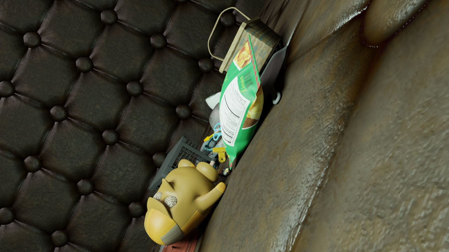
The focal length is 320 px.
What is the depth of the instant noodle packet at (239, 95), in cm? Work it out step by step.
Opposite edges: (249, 36), (231, 169)
Physical span ≈ 31.4 cm
Span in pixels = sqrt((249 - 231)^2 + (169 - 36)^2) = 134 px
Depth = focal length * physical span / span in pixels = 320 * 31.4 / 134 = 75.0 cm
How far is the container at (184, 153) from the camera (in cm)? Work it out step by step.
Opposite edges: (192, 142), (150, 191)
Physical span ≈ 21.8 cm
Span in pixels = sqrt((192 - 150)^2 + (191 - 142)^2) = 65 px
Depth = focal length * physical span / span in pixels = 320 * 21.8 / 65 = 107.3 cm
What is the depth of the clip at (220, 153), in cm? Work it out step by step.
Opposite edges: (221, 147), (221, 162)
Physical span ≈ 4.8 cm
Span in pixels = 162 - 147 = 15 px
Depth = focal length * physical span / span in pixels = 320 * 4.8 / 15 = 102.4 cm
